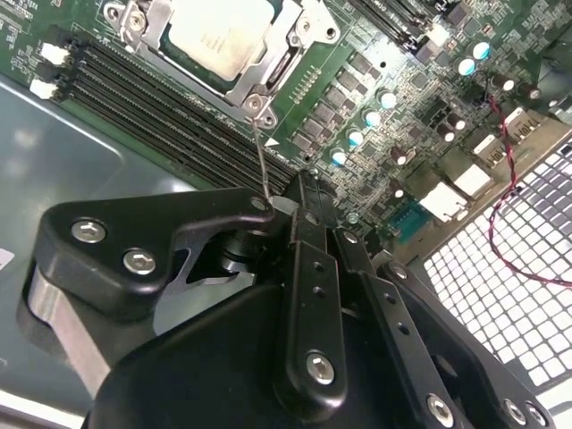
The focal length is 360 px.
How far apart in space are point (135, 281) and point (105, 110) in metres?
0.167

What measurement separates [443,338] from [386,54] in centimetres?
14.5

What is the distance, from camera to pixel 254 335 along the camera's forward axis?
0.071 meters

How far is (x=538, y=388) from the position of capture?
0.414ft

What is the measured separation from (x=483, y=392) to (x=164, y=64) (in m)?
0.192

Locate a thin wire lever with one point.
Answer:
(259, 151)

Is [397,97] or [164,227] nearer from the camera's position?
[164,227]

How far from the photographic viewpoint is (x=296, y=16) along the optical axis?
17.0cm

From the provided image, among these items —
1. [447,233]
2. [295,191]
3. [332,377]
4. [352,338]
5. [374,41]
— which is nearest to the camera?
[332,377]

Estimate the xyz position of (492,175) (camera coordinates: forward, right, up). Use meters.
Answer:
(0.193, 0.115, 0.020)

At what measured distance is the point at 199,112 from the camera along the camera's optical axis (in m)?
0.199

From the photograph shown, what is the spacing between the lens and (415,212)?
223mm

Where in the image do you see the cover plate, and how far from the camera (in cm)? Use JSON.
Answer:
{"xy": [278, 70], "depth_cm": 18.4}

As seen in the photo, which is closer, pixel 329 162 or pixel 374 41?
pixel 374 41

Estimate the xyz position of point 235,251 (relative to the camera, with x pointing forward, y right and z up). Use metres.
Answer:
(0.107, -0.015, -0.012)

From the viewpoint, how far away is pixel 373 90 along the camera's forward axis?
0.192 meters

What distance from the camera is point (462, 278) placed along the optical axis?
7.03 inches

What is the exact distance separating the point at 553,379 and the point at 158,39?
0.722 ft

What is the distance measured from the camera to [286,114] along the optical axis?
20.0 centimetres
